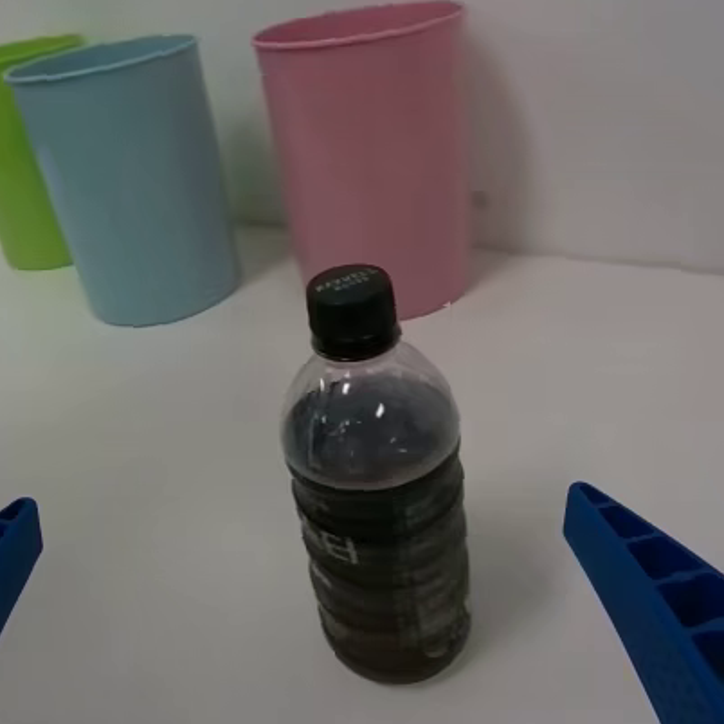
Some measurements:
1. Test: the small dark-liquid plastic bottle width greater than 0.038 m? Answer yes or no.
Yes
2. For this image, determine the depth of the small dark-liquid plastic bottle. I need it in m. Digits only.
0.246
